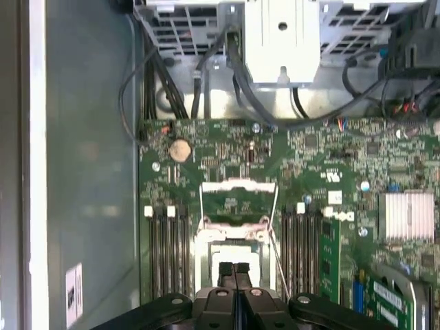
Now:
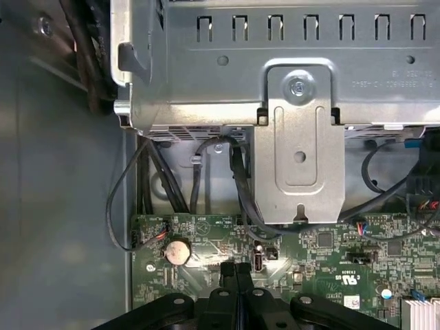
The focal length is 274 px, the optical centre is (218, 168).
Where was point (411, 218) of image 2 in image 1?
[387, 120]
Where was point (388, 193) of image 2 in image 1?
[364, 94]
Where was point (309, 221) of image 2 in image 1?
[291, 79]
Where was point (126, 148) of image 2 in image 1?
[135, 57]
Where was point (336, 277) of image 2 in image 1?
[321, 175]
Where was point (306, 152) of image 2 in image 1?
[288, 22]
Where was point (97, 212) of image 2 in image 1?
[112, 91]
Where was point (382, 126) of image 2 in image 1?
[352, 6]
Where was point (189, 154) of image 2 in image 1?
[190, 71]
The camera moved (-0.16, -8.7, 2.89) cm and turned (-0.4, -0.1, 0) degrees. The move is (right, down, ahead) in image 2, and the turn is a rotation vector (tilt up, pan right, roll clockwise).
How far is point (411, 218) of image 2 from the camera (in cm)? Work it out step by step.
In image 1: (387, 120)
Lens distortion: small
Corrected for the turn = (387, 120) rotated by (0.4, 0.1, 0) degrees = (388, 118)
Shift in y = 118 - 218 = -100 px
Pixels from centre = 118 - 168 = -50 px
Depth = (focal length × move down - pixels from centre × move ahead) / shift = (274 × (-8.7) - (-50) × 2.89) / (-100) = (-2383.8 - (-144.5)) / (-100) = -2239.3 / (-100) = 22.4 cm
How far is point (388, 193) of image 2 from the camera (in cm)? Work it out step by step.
In image 1: (364, 94)
Lens distortion: small
Corrected for the turn = (364, 94) rotated by (0.4, 0.1, 0) degrees = (365, 92)
Shift in y = 92 - 193 = -101 px
Pixels from centre = 92 - 168 = -76 px
Depth = (focal length × move down - pixels from centre × move ahead) / shift = (274 × (-8.7) - (-76) × 2.89) / (-101) = (-2383.8 - (-219.64)) / (-101) = -2164.16 / (-101) = 21.4 cm
